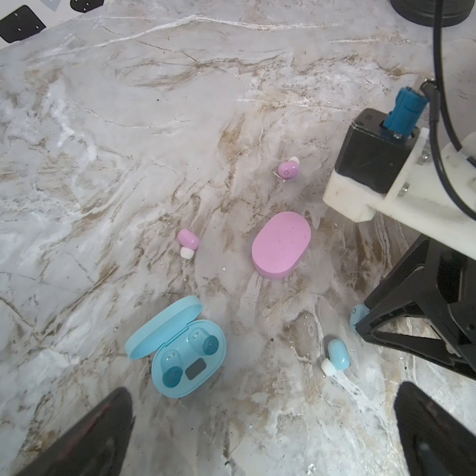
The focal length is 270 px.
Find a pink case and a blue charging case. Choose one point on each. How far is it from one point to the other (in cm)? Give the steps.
Pink case: at (281, 240), depth ~ 22.7 cm
Blue charging case: at (186, 341), depth ~ 20.7 cm
Difference across the image ~ 10.5 cm
Depth difference = 22.7 - 20.7 = 2.0 cm
Total distance = sqrt(difference across the image**2 + depth difference**2) = sqrt(10.5**2 + 2.0**2) = 10.7 cm
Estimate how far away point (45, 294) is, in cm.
24.0
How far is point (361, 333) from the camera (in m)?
0.205
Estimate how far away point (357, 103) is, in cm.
32.1
